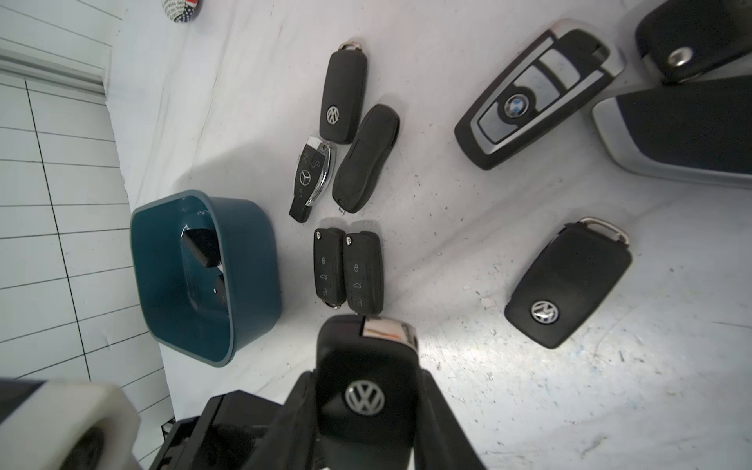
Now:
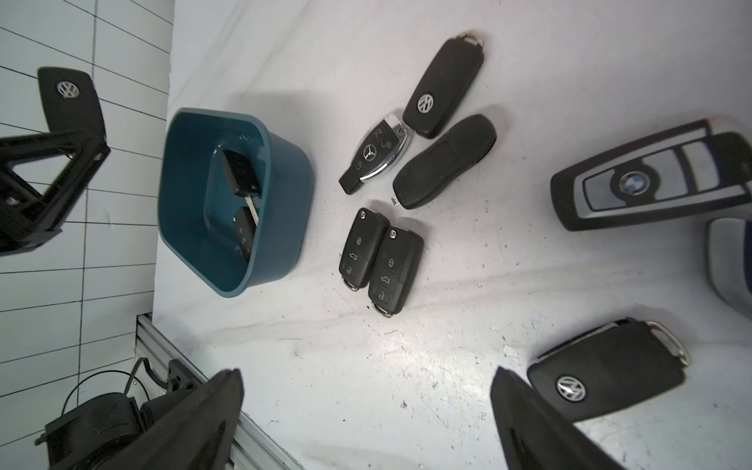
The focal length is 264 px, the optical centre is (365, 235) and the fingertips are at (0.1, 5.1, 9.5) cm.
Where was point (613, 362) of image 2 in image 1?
[567, 269]
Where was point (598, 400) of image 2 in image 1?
[570, 311]
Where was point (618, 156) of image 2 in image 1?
[494, 89]
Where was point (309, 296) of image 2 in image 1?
[303, 333]
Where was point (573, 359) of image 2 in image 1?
[535, 282]
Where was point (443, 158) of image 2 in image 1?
[363, 154]
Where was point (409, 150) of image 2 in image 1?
[337, 161]
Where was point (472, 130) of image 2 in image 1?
[376, 120]
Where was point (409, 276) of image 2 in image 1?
[377, 273]
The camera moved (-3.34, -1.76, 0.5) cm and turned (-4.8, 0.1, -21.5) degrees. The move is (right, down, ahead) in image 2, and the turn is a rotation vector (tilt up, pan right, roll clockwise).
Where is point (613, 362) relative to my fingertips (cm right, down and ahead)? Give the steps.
Match in image 1: (567, 269)
Lens distortion: small
Without the rotation = (567, 269) rotated by (4.8, -0.1, 21.5) degrees = (541, 317)
Shift in x = 541 − 613 = -72 px
Pixels from centre = 541 − 365 = 176 px
Depth = (focal length × move right − pixels from centre × move ahead) ÷ shift = (264 × (-3.34) − 176 × 0.5) ÷ (-72) = (-881.76 − 88) ÷ (-72) = -969.76 ÷ (-72) = 13.5 cm
Right of the camera ≈ 12.7 cm
Down from the camera ≈ 6.1 cm
Offset = (right, down, depth) − fingertips = (12.7, 6.1, 13.5) − (0.1, 5.1, 9.5) = (12.6, 1.0, 4.0) cm
Between the fingers? no
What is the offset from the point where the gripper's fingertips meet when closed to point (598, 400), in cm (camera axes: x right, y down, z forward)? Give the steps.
Match in image 1: (570, 311)
Lens distortion: small
Without the rotation = (570, 311) rotated by (4.8, -0.1, 21.5) degrees = (526, 355)
Shift in x = 526 − 598 = -72 px
Pixels from centre = 526 − 365 = 161 px
Depth = (focal length × move right − pixels from centre × move ahead) ÷ shift = (264 × (-3.34) − 161 × 0.5) ÷ (-72) = (-881.76 − 80.5) ÷ (-72) = -962.26 ÷ (-72) = 13.4 cm
Right of the camera ≈ 11.9 cm
Down from the camera ≈ 7.8 cm
Offset = (right, down, depth) − fingertips = (11.9, 7.8, 13.4) − (0.1, 5.1, 9.5) = (11.8, 2.7, 3.9) cm
Between the fingers? no
